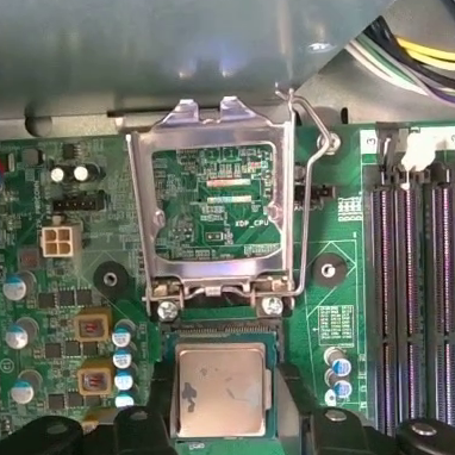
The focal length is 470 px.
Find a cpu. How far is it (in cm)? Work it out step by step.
Position in the image: (223, 388)
Endpoints: (221, 342), (221, 437)
Size in the image = 437 − 342 = 95 px
Physical size ≈ 3.3 cm
Depth = focal length × physical size ÷ size in the image = 470 × 3.3 ÷ 95 = 16.3 cm
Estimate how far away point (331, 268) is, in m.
0.160
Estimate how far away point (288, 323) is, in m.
0.161
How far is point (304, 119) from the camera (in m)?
0.164
